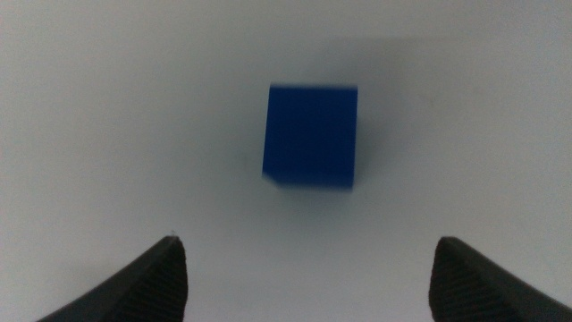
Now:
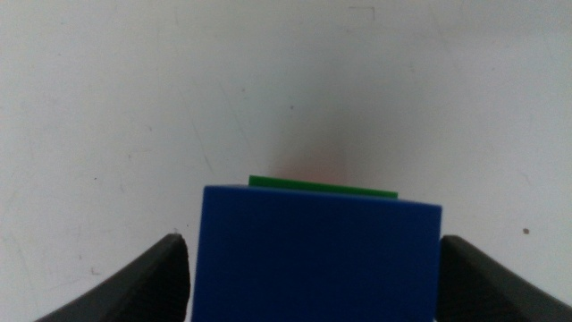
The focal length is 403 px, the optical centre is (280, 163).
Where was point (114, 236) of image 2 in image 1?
out of view
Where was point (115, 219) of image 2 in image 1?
out of view
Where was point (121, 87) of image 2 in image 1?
out of view
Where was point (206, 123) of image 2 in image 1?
out of view
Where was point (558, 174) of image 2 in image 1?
out of view
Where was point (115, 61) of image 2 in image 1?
out of view
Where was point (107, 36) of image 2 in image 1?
out of view
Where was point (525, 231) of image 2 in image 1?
out of view
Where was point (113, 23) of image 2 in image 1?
out of view
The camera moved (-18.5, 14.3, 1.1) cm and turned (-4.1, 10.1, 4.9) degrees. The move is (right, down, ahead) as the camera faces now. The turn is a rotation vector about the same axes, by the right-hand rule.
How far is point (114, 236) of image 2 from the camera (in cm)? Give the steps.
Match in image 1: out of view, so can't triangulate
Estimated depth ≈ 22.5 cm
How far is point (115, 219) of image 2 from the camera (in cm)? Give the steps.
Match in image 1: out of view, so can't triangulate
Estimated depth ≈ 22.6 cm
